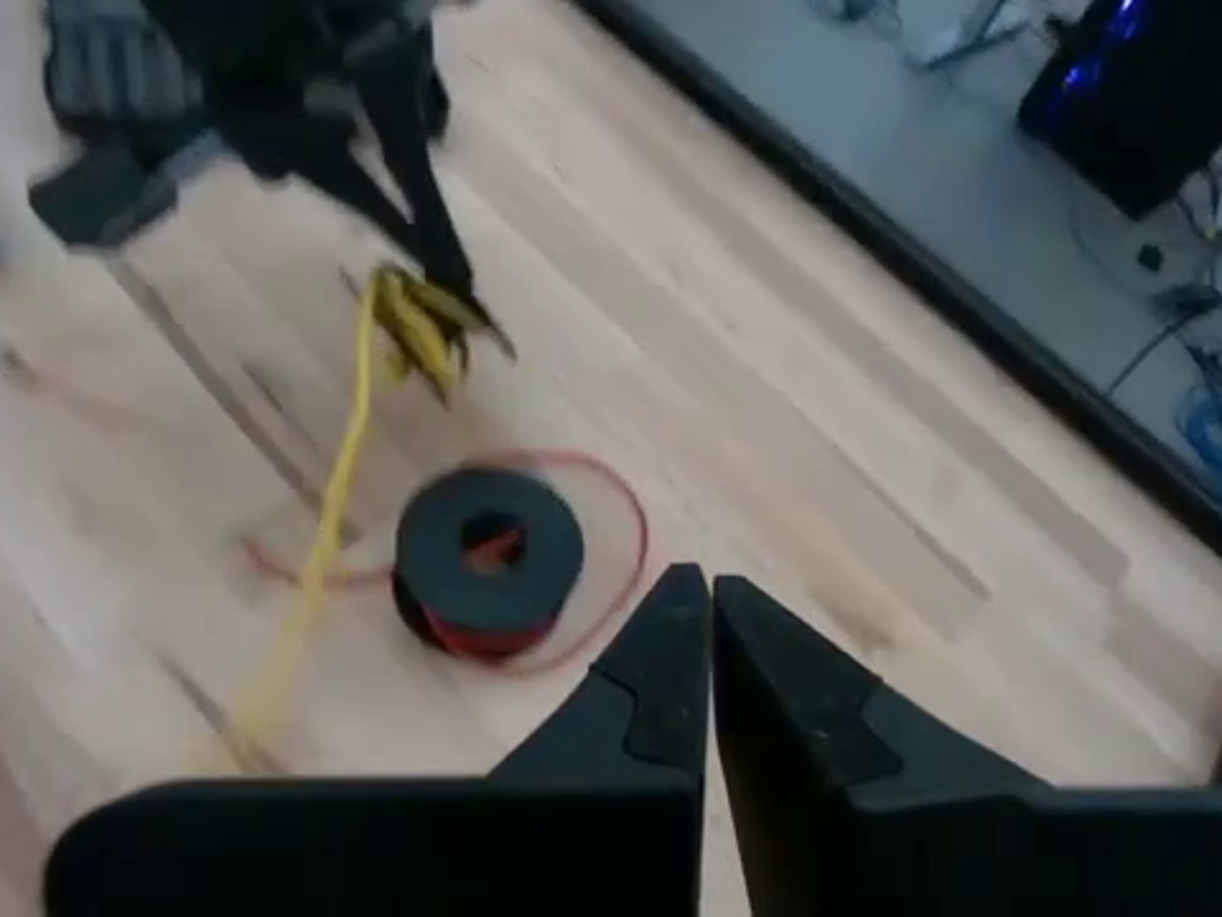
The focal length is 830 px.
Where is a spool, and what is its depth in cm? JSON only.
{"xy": [490, 533], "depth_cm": 30.7}
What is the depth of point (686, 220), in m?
0.48
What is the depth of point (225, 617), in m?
0.29
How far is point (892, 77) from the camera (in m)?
2.31
